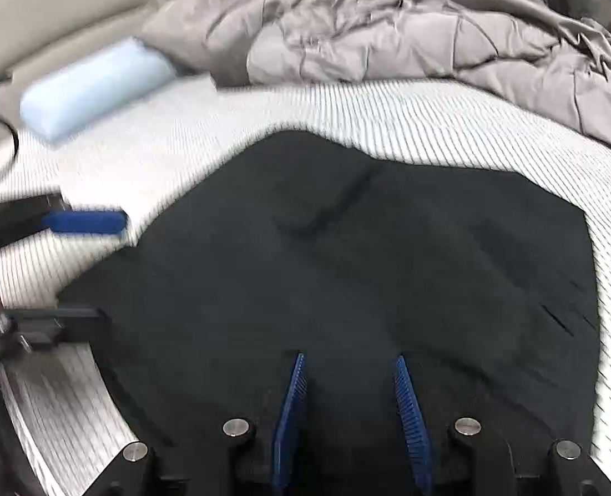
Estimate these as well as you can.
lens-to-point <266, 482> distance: 2.3 inches
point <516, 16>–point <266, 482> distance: 29.6 inches
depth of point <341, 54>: 22.6 inches
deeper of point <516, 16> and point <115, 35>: Point <115, 35>
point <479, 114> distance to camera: 16.7 inches
